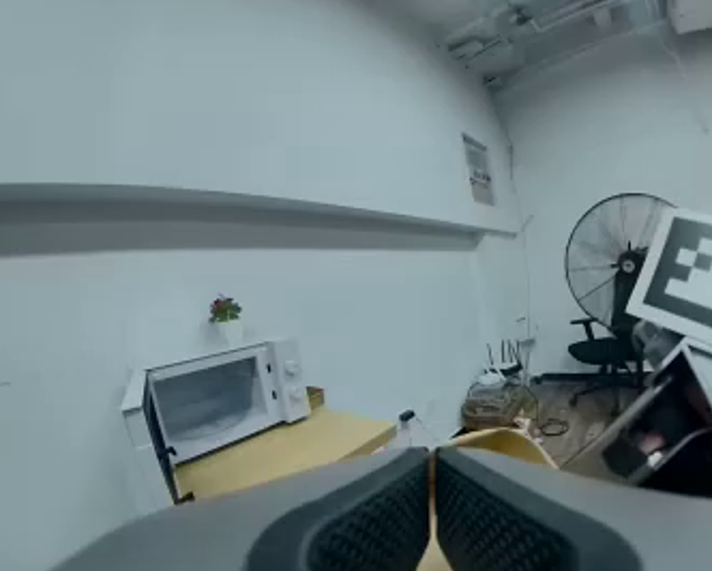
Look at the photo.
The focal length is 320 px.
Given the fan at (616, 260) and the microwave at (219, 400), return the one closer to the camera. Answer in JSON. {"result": "microwave"}
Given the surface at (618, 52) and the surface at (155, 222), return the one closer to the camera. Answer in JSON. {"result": "surface at (155, 222)"}
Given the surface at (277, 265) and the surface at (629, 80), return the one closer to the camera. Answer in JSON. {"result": "surface at (277, 265)"}
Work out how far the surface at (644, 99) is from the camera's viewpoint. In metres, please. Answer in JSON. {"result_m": 1.86}
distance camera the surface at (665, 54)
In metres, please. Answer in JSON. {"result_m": 1.64}
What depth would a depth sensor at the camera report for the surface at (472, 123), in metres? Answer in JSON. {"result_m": 2.46}
